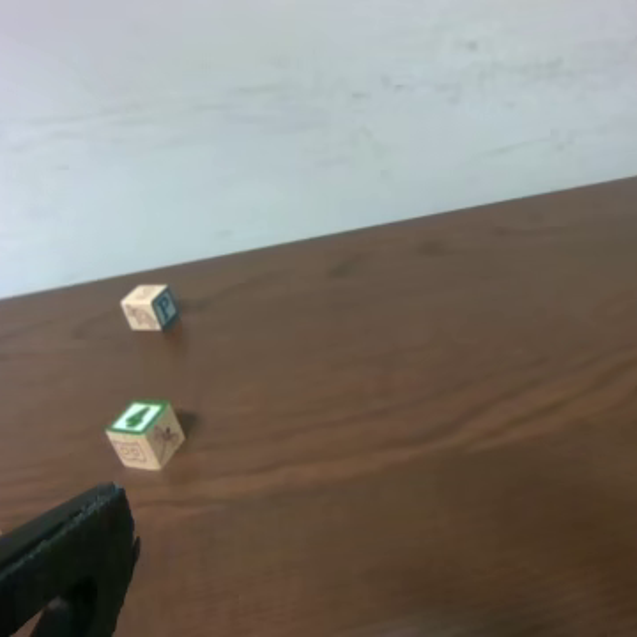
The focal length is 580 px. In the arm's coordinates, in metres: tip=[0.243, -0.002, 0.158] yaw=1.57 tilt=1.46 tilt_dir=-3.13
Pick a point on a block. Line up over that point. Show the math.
Block: at (147, 436)
Where the gripper would land: below the picture
Error right in the picture ≈ -0.177 m
Error up in the picture ≈ 0.192 m
Picture right, in the arm's axes = (cos(yaw), sin(yaw)) = (cos(1.57), sin(1.57)) = (0.001, 1.000)
Picture up, in the arm's axes = (-sin(yaw), cos(yaw)) = (-1.000, 0.001)
Move = error right × picture right + error up × picture up = -0.177 × (0.001, 1.000) + 0.192 × (-1.000, 0.001) = (-0.192, -0.177) m
Target = tip + move = (0.243, -0.002) + (-0.192, -0.177) = (0.051, -0.179) m
Length of the move = √((-0.192)² + (-0.177)²) = 0.261 m
Lined up before the move (within 0.02 m)? 0.261 ≥ 0.02, so no
